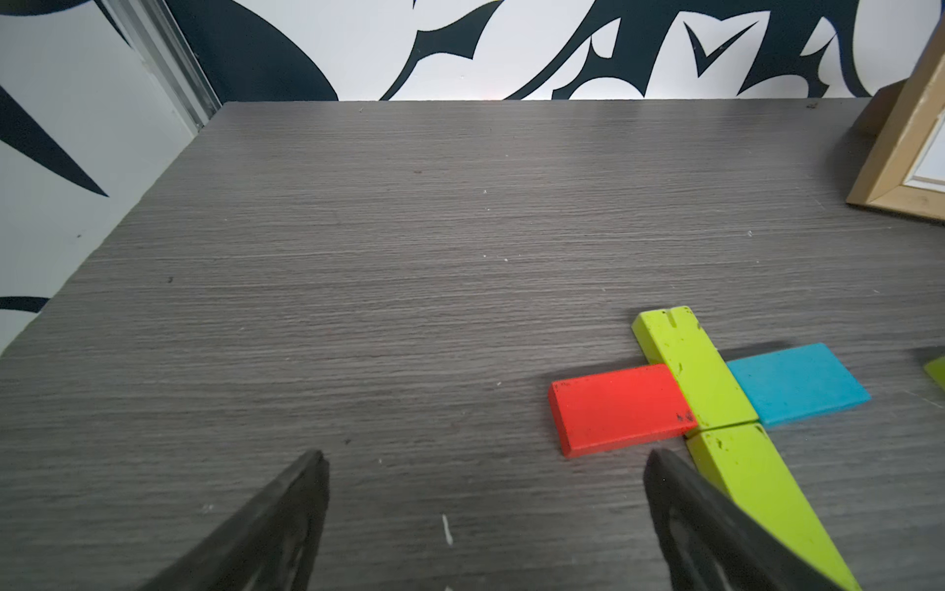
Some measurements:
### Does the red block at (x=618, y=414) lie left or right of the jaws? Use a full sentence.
With the gripper as reference, the red block at (x=618, y=414) sits to the right.

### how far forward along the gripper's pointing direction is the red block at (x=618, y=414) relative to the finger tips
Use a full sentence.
The forward offset of the red block at (x=618, y=414) from the gripper's fingertips along the approach axis is 1.9in.

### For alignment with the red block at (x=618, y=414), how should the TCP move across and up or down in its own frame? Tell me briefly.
The gripper should go 2.5in right and 1.2in down.

